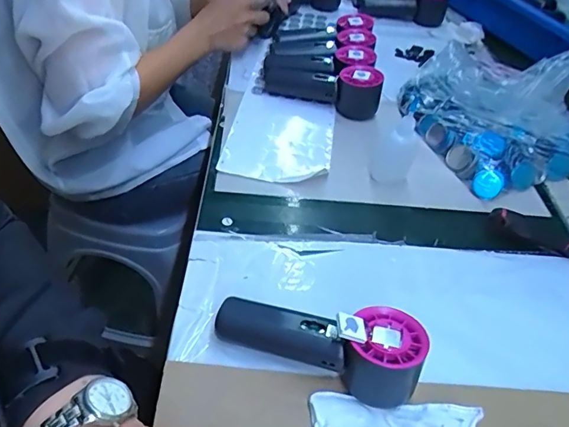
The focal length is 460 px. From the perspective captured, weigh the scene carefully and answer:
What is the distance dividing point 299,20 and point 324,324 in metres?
0.660

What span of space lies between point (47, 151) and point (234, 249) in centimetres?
39.0

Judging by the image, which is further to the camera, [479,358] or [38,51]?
[38,51]

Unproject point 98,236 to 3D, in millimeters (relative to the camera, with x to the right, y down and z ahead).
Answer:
(-335, 42, 814)

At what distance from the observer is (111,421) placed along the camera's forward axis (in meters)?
0.246

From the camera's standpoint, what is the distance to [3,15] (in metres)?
0.558

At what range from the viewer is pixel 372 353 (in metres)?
0.323

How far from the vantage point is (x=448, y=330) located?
1.408 feet

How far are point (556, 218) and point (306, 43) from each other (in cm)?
42.2

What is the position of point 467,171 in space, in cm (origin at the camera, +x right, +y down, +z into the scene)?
(21.5, -4.9, 55.9)

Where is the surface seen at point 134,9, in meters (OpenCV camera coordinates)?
(-0.185, -0.252, 0.560)

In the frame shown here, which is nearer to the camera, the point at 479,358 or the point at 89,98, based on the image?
the point at 479,358

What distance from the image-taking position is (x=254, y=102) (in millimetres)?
653

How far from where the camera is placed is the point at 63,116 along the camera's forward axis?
1.790 ft

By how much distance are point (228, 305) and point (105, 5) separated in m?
0.382

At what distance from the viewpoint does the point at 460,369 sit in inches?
16.46

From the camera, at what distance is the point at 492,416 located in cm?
35.3

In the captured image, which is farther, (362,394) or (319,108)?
(319,108)

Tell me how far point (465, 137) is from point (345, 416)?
376mm

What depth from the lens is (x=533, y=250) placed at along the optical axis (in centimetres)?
49.2

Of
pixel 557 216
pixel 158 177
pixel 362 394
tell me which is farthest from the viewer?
pixel 158 177

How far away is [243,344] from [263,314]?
0.029 meters

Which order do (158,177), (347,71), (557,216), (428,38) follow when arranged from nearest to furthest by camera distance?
1. (557,216)
2. (347,71)
3. (158,177)
4. (428,38)
